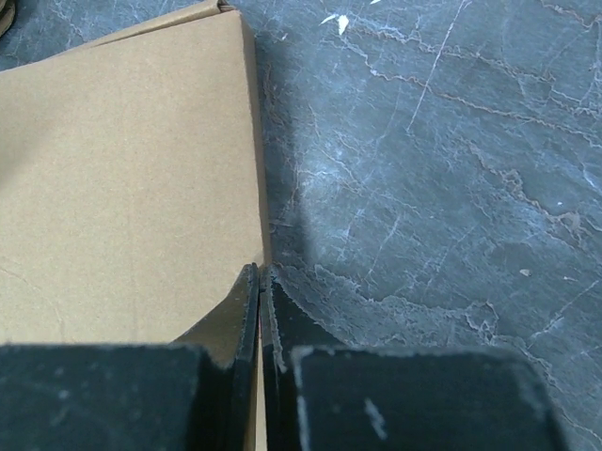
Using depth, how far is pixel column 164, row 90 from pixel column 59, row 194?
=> 0.067m
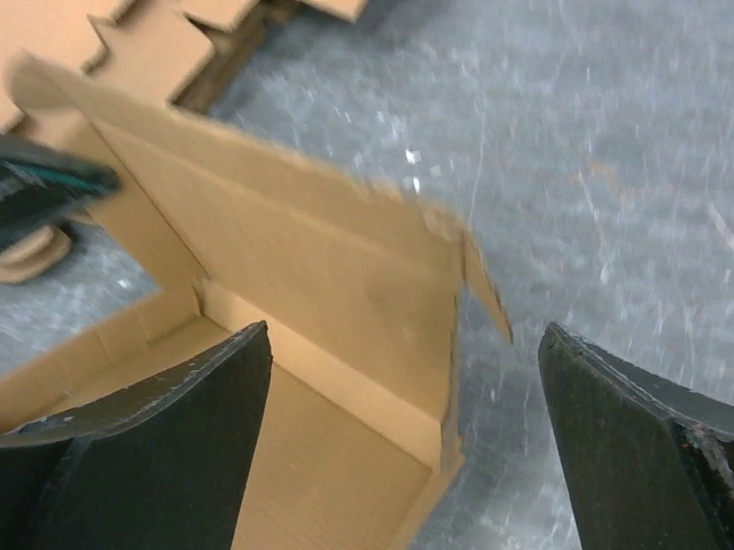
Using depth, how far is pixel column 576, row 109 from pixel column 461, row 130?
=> 0.088m
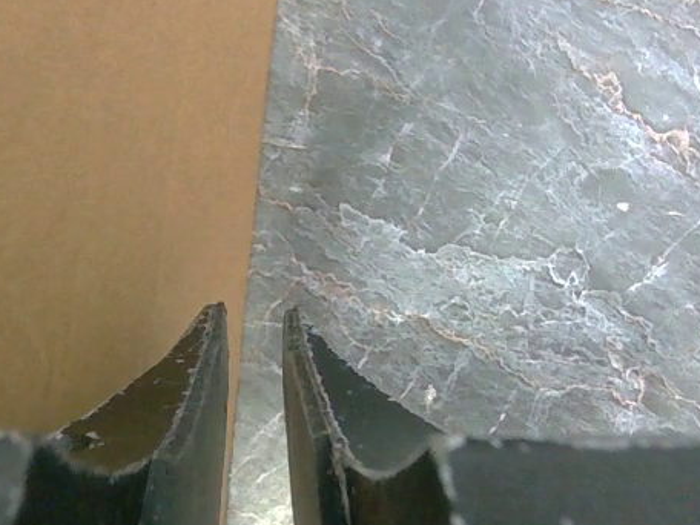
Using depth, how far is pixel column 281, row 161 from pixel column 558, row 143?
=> 0.078m
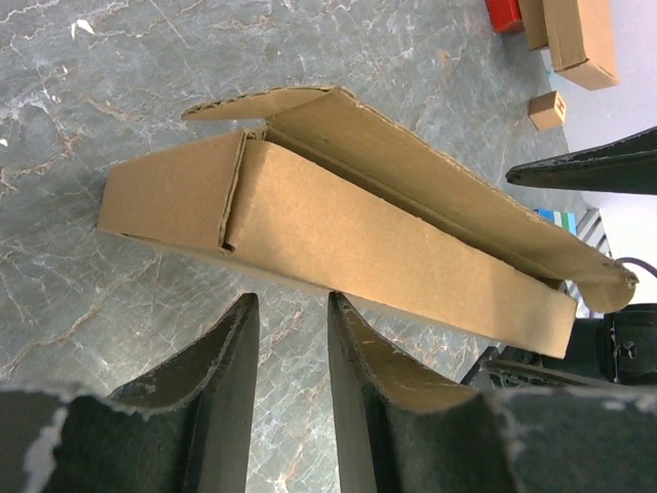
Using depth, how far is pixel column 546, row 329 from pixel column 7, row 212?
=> 0.244m
